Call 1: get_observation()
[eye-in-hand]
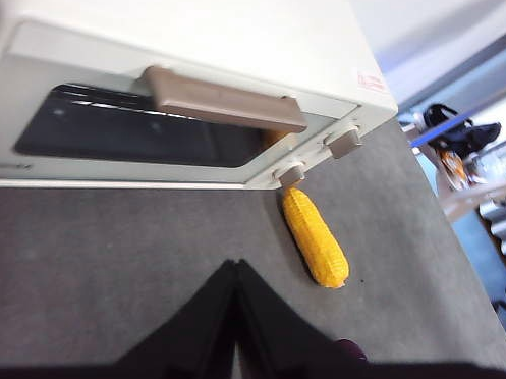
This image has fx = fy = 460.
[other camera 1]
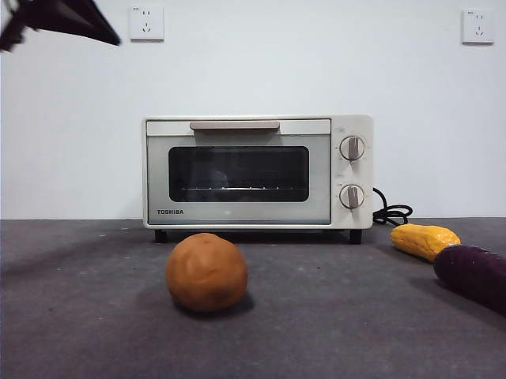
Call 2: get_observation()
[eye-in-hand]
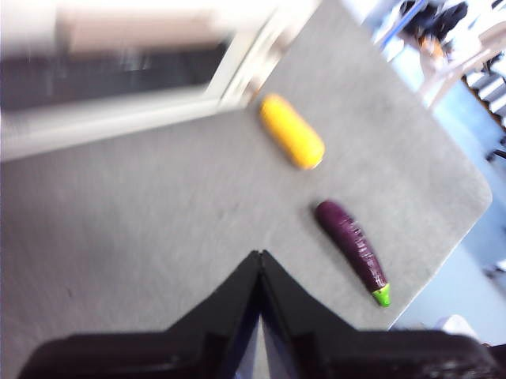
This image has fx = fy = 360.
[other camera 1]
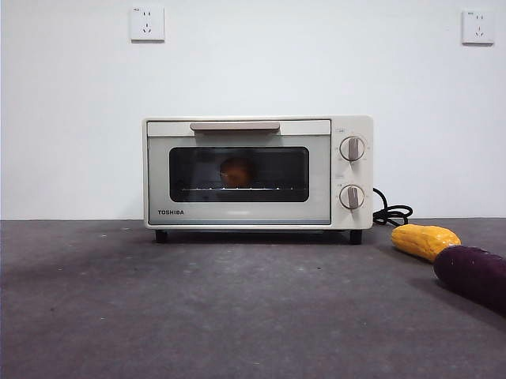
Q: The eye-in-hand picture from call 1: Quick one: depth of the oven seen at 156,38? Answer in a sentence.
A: The photo places the oven seen at 156,38 at a depth of 0.258 m.
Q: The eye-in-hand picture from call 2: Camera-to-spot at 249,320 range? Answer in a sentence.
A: The spot at 249,320 has a depth from the camera of 0.101 m.
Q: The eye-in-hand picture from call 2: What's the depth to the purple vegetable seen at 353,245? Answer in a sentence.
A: The estimated depth of the purple vegetable seen at 353,245 from the camera is 0.510 m.
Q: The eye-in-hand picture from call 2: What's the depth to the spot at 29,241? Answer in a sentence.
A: The z-distance from the camera to the spot at 29,241 is 0.356 m.
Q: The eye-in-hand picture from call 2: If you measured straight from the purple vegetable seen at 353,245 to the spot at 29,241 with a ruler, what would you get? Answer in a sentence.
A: Measured point to point, the purple vegetable seen at 353,245 and the spot at 29,241 are 0.394 m apart.
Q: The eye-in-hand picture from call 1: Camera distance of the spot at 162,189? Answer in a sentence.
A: The depth of the spot at 162,189 is 0.481 m.
